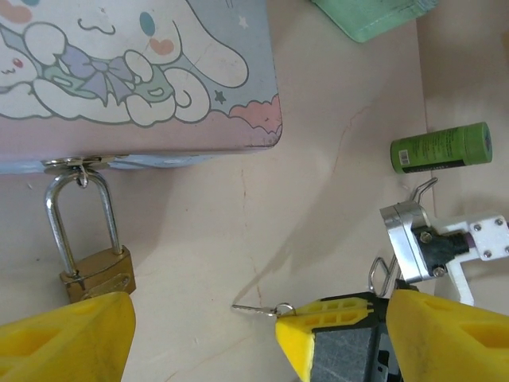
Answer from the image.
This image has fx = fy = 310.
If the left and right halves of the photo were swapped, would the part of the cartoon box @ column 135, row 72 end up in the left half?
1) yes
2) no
2) no
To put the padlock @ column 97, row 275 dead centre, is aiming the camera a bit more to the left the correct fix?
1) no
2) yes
2) yes
